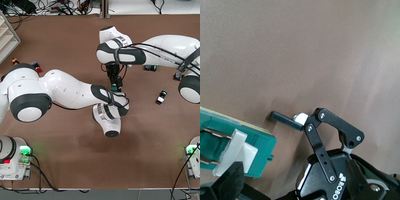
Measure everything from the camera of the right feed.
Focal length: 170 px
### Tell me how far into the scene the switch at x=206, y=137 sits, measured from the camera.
The camera is 14.0 centimeters from the switch at x=206, y=137.

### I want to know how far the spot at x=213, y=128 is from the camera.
Roughly 14.5 centimeters from the viewpoint.

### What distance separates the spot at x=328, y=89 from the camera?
23.8 centimeters.

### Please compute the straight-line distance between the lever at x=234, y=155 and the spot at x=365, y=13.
Just about 24.9 centimeters.

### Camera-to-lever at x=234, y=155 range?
14.9 centimeters.

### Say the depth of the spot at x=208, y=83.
16.6 centimeters or so.

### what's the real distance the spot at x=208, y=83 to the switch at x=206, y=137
About 5.4 centimeters, straight-line.

